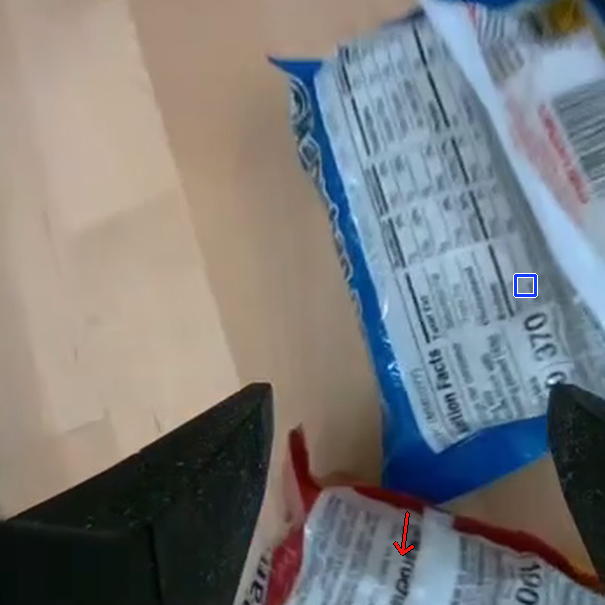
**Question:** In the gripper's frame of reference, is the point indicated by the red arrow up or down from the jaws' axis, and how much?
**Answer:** Down by 49 millimetres

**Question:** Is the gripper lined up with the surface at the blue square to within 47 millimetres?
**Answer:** Yes

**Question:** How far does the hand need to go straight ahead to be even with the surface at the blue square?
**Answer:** Approximately 39 millimetres

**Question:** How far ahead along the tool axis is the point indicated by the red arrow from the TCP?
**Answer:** Approximately 13 millimetres

